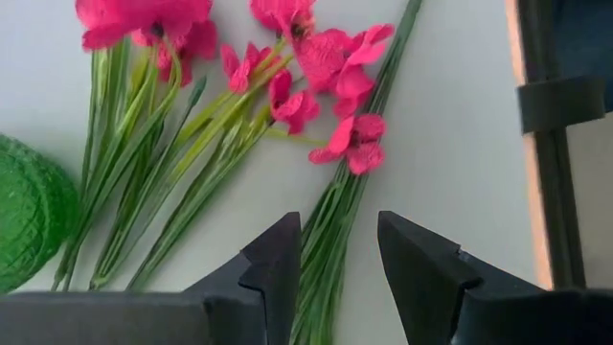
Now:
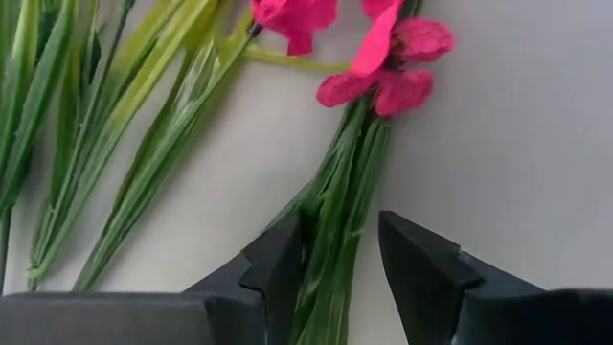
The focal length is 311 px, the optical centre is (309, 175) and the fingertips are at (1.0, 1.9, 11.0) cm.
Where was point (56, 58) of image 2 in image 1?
[145, 136]
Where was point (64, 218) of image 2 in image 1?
[129, 239]
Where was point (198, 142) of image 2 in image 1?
[226, 188]
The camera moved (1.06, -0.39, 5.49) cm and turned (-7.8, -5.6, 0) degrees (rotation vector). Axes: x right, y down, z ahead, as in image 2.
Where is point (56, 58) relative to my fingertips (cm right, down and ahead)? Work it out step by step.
Match in image 1: (145, 136)
Lens distortion: small
Corrected for the turn = (145, 136) rotated by (7.8, 5.6, 0) degrees = (178, 95)
Parallax in x = 178 - 56 = 122 px
Pixels from centre = 178 - 309 = -131 px
Depth = (focal length × move right - pixels from centre × move ahead) / parallax = (311 × 1.06 - (-131) × 5.49) / 122 = (329.66 - (-719.19)) / 122 = 1048.85 / 122 = 8.6 cm
Right of the camera = (x - centre x) × depth / focal length = (56 - 309) × 8.6 / 311 = -7.0 cm
Down from the camera = (y - centre y) × depth / focal length = (58 - 175) × 8.6 / 311 = -3.2 cm
Offset = (right, down, depth) - fingertips = (-7.0, -3.2, 8.6) - (1.0, 1.9, 11.0) = (-8.0, -5.1, -2.4) cm
If I closed now, would that point be between the fingertips? no
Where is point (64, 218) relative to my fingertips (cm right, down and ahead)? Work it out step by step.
Match in image 1: (129, 239)
Lens distortion: small
Corrected for the turn = (129, 239) rotated by (7.8, 5.6, 0) degrees = (170, 194)
Parallax in x = 170 - 64 = 106 px
Pixels from centre = 170 - 309 = -139 px
Depth = (focal length × move right - pixels from centre × move ahead) / parallax = (311 × 1.06 - (-139) × 5.49) / 106 = (329.66 - (-763.11)) / 106 = 1092.77 / 106 = 10.3 cm
Right of the camera = (x - centre x) × depth / focal length = (64 - 309) × 10.3 / 311 = -8.1 cm
Down from the camera = (y - centre y) × depth / focal length = (218 - 175) × 10.3 / 311 = 1.4 cm
Offset = (right, down, depth) - fingertips = (-8.1, 1.4, 10.3) - (1.0, 1.9, 11.0) = (-9.1, -0.5, -0.7) cm
If I closed now, would that point be between the fingertips? no
